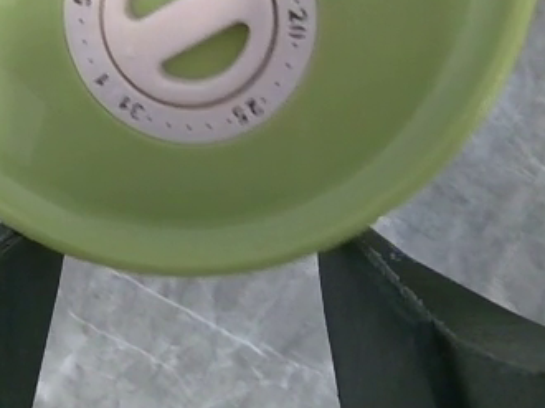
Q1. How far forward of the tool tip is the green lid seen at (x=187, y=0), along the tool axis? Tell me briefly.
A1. Approximately 0.6cm.

